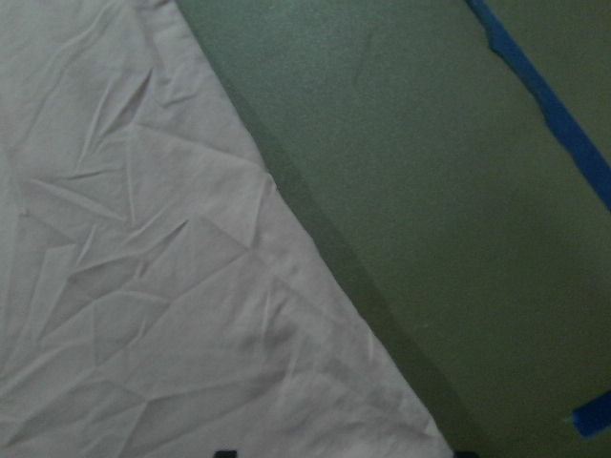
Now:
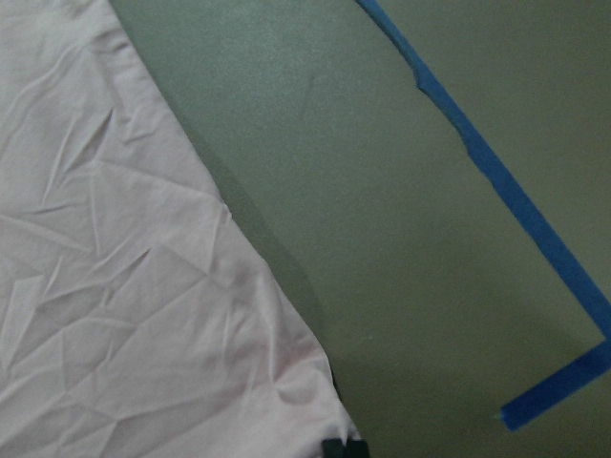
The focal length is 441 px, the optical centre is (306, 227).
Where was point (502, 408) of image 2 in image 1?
[576, 411]
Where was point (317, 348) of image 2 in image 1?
[367, 335]
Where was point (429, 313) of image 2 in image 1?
[495, 301]
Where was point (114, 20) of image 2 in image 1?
out of view
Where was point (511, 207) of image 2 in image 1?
[595, 185]
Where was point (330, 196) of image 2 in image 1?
[386, 167]
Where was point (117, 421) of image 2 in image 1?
[148, 401]
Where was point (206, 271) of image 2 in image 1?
[248, 245]
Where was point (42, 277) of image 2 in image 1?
[74, 246]
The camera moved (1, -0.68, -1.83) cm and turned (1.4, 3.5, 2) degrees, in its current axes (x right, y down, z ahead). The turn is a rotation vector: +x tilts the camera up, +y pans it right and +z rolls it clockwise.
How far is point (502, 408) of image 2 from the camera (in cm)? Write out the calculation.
Match in image 1: (576, 411)
Lens distortion: small
Corrected for the turn = (576, 411) rotated by (-1.4, -3.5, -2) degrees = (549, 408)
Shift in x = 549 - 502 = 47 px
Pixels from centre = 549 - 306 = 243 px
Depth = (focal length * move right - pixels from centre * move ahead) / shift = (441 * 1 - 243 * (-1.83)) / 47 = (441 - (-444.69)) / 47 = 885.69 / 47 = 18.8 cm
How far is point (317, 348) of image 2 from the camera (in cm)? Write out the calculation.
Match in image 1: (367, 335)
Lens distortion: small
Corrected for the turn = (367, 335) rotated by (-1.4, -3.5, -2) degrees = (344, 344)
Shift in x = 344 - 317 = 27 px
Pixels from centre = 344 - 306 = 38 px
Depth = (focal length * move right - pixels from centre * move ahead) / shift = (441 * 1 - 38 * (-1.83)) / 27 = (441 - (-69.54)) / 27 = 510.54 / 27 = 18.9 cm
